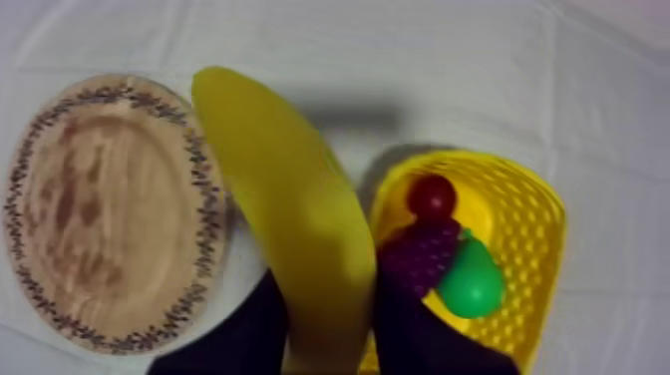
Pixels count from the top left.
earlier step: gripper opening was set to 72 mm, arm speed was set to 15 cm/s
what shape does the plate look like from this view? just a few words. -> a rounded oval
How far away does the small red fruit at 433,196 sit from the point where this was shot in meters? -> about 0.352 metres
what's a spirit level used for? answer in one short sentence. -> it's used to check whether a surface is perfectly horizontal or vertical.
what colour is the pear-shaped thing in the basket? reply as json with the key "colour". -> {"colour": "green"}
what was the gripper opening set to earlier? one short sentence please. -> the gripper opening was set to 72 mm.
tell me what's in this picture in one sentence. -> a gripper is holding a banana over a white surface, with a patterned plate on the left and a basket of toy-looking fruit on the right.
